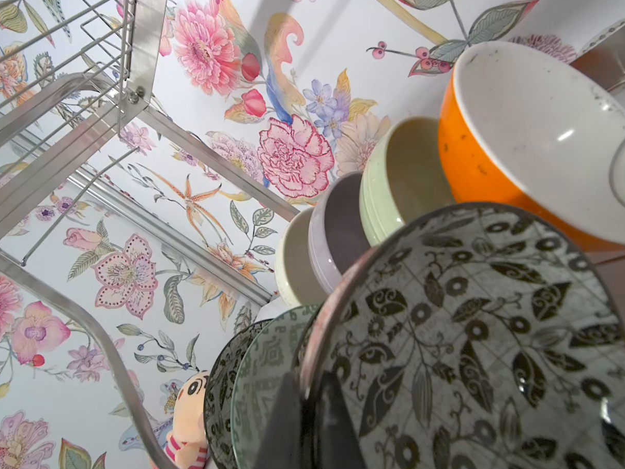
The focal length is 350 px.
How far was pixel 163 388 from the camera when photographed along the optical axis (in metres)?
0.77

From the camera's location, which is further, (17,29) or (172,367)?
(172,367)

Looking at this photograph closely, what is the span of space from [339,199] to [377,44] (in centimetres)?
19.4

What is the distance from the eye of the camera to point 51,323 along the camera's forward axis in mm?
709

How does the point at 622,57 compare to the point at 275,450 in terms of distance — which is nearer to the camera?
the point at 275,450

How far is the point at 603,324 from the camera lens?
0.14 metres

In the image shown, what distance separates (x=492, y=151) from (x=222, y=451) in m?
0.26

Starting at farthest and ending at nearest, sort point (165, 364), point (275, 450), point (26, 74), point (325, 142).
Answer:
point (165, 364)
point (26, 74)
point (325, 142)
point (275, 450)

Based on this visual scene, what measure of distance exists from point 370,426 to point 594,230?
0.11m

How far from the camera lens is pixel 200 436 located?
1.933 feet

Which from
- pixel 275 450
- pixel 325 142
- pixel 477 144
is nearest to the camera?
pixel 275 450

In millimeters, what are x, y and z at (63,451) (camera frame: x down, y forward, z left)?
(364, 667, 452)

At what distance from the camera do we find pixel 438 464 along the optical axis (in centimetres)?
14.2

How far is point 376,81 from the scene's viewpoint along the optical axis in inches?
15.34

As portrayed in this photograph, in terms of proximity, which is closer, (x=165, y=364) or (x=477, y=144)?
(x=477, y=144)

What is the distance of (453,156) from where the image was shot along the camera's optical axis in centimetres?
16.4

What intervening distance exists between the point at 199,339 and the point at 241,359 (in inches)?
22.88

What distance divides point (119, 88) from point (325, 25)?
22.5 cm

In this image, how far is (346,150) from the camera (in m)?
0.48

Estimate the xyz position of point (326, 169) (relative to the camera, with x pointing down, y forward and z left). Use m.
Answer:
(-0.095, 0.522, -0.021)

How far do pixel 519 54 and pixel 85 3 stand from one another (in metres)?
0.55

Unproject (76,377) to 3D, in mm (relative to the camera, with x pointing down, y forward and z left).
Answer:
(259, 706, 464)

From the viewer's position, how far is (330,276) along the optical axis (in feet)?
0.84
